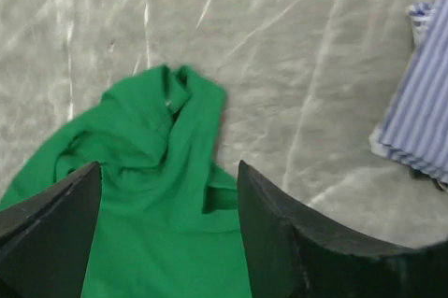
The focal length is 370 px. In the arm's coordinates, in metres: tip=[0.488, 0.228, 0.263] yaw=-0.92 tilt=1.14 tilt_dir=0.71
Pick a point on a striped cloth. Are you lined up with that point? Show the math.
Striped cloth: pixel (426, 129)
Going straight down, the gripper lands at: (207, 204)
Error right in the picture ~ 0.203 m
Error up in the picture ~ 0.064 m
Picture right, in the arm's axes = (cos(yaw), sin(yaw)) = (cos(-0.92), sin(-0.92)) = (0.606, -0.796)
Picture up, in the arm's axes = (-sin(yaw), cos(yaw)) = (0.796, 0.606)
Move = error right * picture right + error up * picture up = 0.203 * (0.606, -0.796) + 0.064 * (0.796, 0.606) = (0.174, -0.123) m
Goal = tip + move = (0.488, 0.228) + (0.174, -0.123) = (0.662, 0.105) m
Distance to move = sqrt(0.174**2 + (-0.123)**2) = 0.213 m
Lined up (within 0.02 m)? 0.213 >= 0.02, so no
